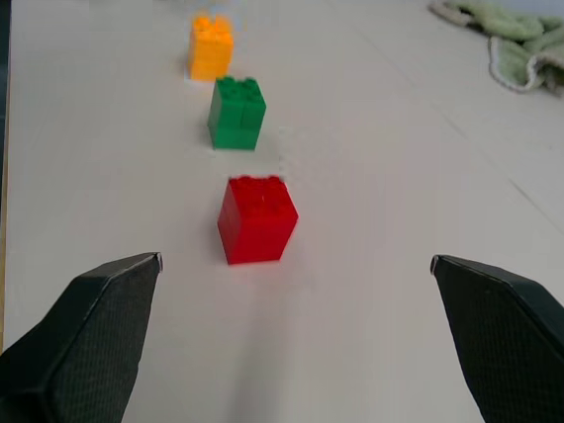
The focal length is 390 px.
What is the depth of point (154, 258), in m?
0.096
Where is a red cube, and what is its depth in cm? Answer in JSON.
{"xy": [257, 214], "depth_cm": 19.0}
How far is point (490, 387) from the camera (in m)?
0.075
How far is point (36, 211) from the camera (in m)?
0.198
